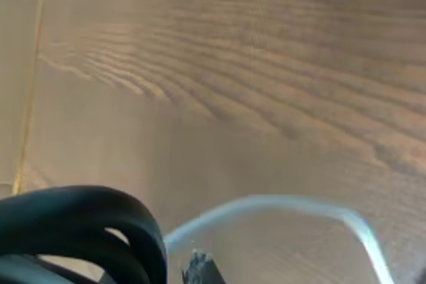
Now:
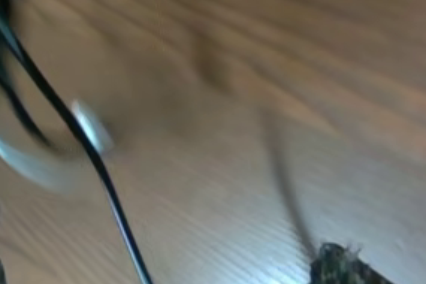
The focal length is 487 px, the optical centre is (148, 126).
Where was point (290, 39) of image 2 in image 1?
out of view
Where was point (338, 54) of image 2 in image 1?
out of view
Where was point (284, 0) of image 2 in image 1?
out of view
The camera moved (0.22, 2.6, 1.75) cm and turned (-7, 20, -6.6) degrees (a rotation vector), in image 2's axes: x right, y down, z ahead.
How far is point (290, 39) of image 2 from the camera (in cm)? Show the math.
Match in image 1: out of view, so can't triangulate
Depth ≈ 26.4 cm
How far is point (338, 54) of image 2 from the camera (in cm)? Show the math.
Match in image 1: out of view, so can't triangulate
Depth ≈ 24.7 cm
